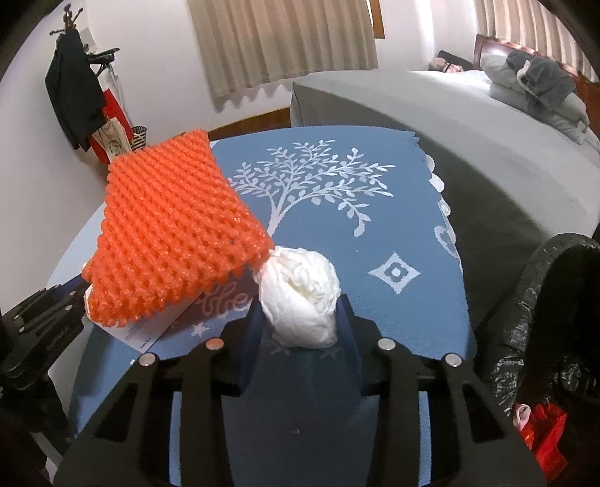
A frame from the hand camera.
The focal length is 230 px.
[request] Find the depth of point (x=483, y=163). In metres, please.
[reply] 0.322 m
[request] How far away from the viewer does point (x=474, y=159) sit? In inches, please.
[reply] 13.3 in
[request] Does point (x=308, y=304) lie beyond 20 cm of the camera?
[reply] no
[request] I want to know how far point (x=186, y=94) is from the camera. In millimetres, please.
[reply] 1448 mm
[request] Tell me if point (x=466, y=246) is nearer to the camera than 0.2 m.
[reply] no
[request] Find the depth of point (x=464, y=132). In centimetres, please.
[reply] 38.5 cm
